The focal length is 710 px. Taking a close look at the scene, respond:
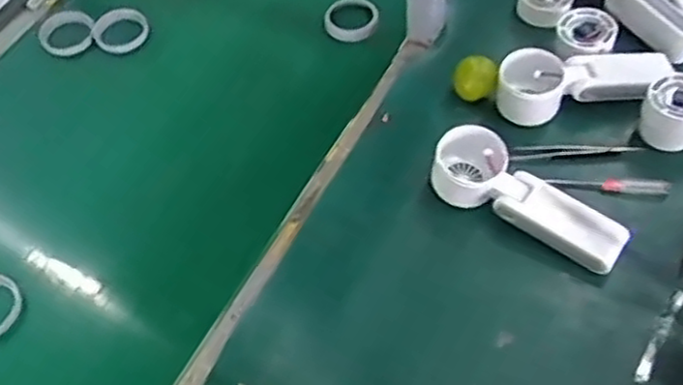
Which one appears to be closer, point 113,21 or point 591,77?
point 591,77

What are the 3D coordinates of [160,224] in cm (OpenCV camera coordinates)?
(-27.8, 5.0, 108.2)

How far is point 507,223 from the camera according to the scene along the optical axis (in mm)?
595

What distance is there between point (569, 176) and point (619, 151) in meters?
0.049

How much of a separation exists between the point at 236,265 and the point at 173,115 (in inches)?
10.70

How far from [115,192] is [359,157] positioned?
1.708 ft

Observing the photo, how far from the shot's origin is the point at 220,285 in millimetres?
1138

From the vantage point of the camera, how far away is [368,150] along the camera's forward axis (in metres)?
0.661

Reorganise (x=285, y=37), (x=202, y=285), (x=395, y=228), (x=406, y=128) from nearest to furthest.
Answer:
(x=395, y=228), (x=406, y=128), (x=285, y=37), (x=202, y=285)

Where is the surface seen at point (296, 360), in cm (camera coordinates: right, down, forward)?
(-3.6, 13.3, 55.9)

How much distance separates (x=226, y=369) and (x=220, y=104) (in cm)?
52.0

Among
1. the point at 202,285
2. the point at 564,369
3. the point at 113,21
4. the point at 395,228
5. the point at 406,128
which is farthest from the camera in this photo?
the point at 202,285

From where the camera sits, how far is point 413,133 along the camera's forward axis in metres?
0.677

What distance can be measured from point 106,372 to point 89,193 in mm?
391

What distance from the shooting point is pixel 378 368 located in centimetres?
55.6

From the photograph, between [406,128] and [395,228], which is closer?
[395,228]

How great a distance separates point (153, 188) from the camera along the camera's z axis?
3.459ft

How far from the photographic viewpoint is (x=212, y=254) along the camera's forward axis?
1119mm

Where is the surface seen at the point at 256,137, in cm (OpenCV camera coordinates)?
(-12.3, -7.9, 102.4)

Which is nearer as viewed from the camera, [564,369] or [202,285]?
[564,369]

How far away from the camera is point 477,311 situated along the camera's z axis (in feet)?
1.844

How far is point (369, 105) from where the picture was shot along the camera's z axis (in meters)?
0.690

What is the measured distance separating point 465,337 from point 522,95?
0.232 meters
